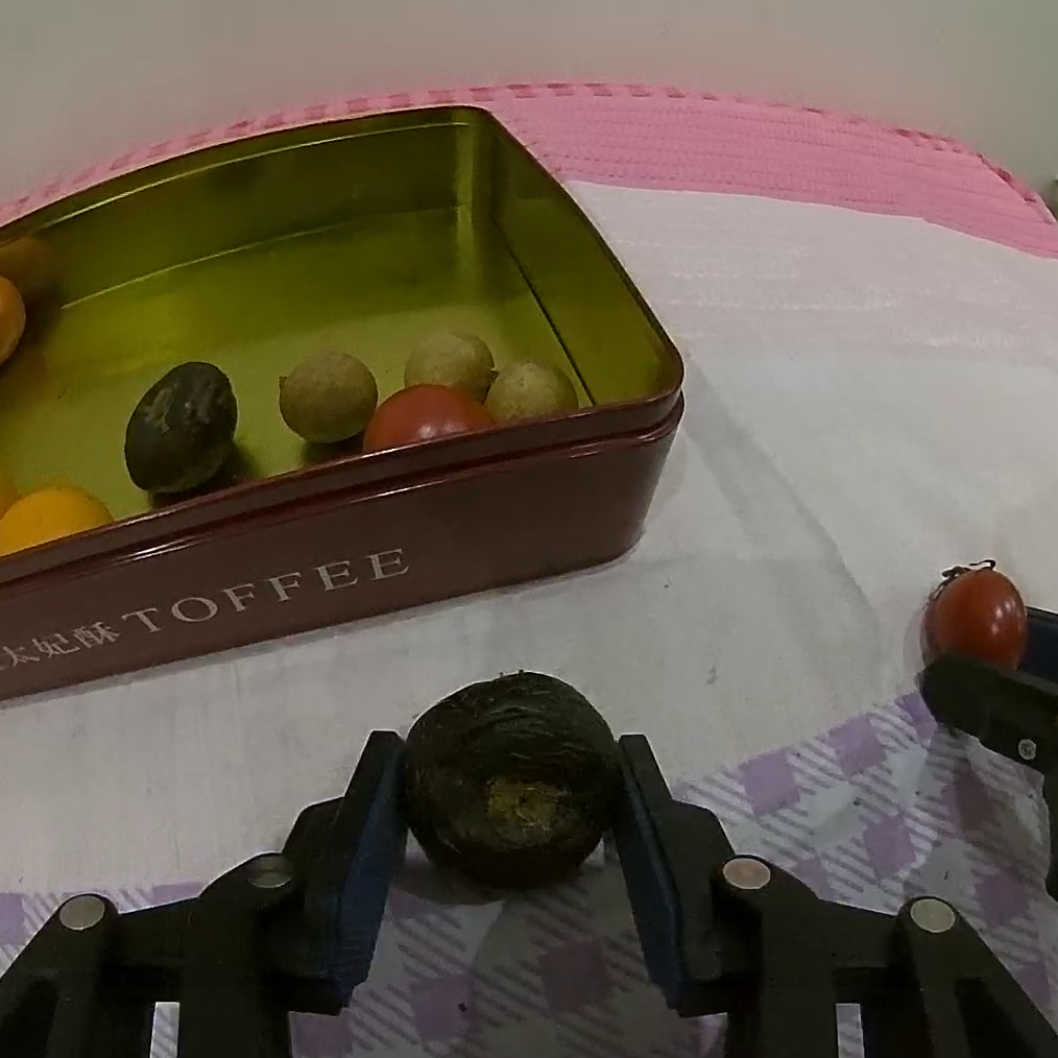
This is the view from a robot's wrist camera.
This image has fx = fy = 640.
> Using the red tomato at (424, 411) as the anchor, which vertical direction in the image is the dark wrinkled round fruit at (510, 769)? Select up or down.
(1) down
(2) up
1
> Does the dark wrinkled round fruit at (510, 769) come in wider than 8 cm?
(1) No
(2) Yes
1
